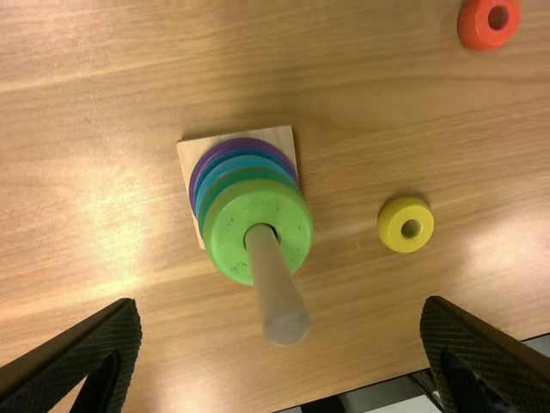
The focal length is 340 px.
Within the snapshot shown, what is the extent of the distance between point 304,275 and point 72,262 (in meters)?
0.19

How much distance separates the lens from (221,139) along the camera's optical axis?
23.7 cm

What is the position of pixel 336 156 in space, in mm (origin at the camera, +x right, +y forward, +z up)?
(48, 278, 40)

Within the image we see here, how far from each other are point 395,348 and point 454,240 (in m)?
0.13

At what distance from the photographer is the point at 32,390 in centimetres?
5.4

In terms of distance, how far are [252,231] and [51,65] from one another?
0.623ft

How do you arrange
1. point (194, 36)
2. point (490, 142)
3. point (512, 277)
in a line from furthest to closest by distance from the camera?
point (512, 277) > point (490, 142) > point (194, 36)

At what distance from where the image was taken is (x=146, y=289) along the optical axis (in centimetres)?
28.3

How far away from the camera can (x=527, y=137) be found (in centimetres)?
30.6

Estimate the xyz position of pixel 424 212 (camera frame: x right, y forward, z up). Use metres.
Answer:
(0.126, 0.286, -0.007)

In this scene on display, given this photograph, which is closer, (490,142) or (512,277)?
(490,142)

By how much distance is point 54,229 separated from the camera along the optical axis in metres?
0.26

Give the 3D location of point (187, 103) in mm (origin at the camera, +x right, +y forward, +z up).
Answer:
(-66, 247, 74)

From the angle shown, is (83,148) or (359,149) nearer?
(83,148)

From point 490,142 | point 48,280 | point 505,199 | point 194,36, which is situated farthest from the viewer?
point 505,199

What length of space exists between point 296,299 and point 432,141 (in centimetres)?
24.4

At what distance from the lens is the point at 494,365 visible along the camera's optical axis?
0.195 feet

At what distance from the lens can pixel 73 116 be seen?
236 millimetres

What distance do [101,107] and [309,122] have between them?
0.15m

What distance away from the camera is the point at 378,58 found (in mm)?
261

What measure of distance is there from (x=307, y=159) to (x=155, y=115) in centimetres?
12.0

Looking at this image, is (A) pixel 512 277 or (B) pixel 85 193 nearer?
(B) pixel 85 193

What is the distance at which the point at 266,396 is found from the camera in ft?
1.12
